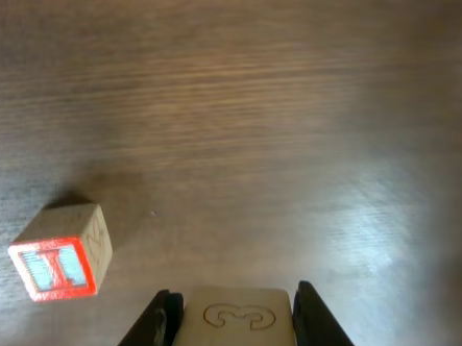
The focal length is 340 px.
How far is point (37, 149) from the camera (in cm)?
15.3
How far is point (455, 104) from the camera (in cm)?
15.7
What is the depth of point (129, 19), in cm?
13.4
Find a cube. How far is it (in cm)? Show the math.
Location: (61, 251)
Edge pixels: (13, 260), (111, 246)
Apparent size = √((111 - 13)² + (260 - 246)²) = 99 px
Real size ≈ 4.3 cm
Depth = focal length · real size / apparent size = 340 · 4.3 / 99 = 14.8 cm
